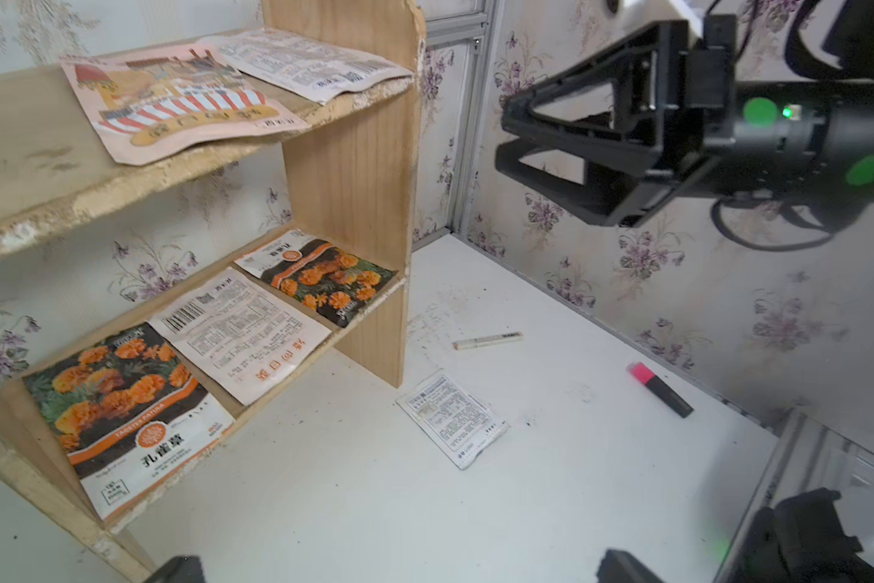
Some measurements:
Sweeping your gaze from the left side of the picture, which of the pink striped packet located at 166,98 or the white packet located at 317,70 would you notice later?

the white packet

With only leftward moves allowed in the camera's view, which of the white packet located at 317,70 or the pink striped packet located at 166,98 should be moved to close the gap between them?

the white packet

